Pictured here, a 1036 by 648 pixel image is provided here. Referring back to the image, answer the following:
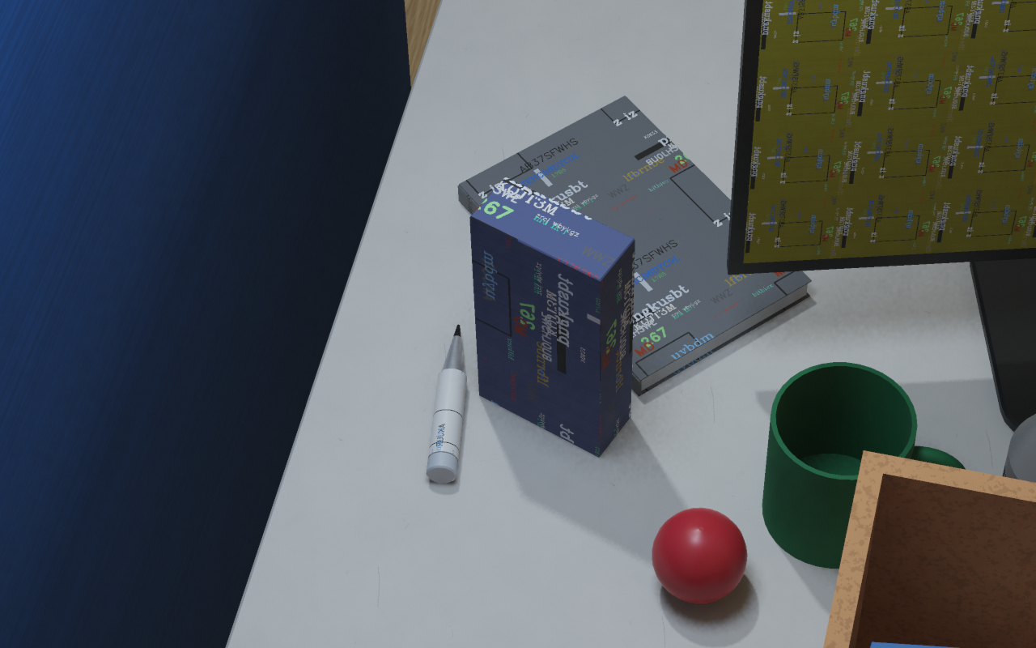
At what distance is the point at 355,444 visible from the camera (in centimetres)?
161.7

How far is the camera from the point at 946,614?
4.639ft

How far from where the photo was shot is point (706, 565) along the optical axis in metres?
1.498

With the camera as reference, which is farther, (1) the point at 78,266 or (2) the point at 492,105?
(2) the point at 492,105

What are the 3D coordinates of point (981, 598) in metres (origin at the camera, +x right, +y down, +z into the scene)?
(0.252, 0.149, 1.394)

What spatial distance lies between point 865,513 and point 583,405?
29.8cm

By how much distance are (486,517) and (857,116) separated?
0.337 meters

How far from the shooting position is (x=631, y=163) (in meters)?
1.738

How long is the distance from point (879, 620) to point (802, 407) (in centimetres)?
16.8

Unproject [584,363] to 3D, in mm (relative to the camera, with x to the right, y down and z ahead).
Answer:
(40, 24, 1540)

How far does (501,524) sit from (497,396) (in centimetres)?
9.1

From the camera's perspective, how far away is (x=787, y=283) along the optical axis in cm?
167.0

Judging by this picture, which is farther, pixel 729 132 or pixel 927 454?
pixel 729 132

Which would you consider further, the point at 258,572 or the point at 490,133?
the point at 490,133

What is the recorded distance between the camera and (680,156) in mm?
1741

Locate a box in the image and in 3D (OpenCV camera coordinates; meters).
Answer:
(553, 315), at (0.021, -0.005, 1.523)

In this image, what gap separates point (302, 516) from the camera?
1584 mm

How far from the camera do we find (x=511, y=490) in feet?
5.226

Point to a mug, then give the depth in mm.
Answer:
[831, 441], 1591 mm
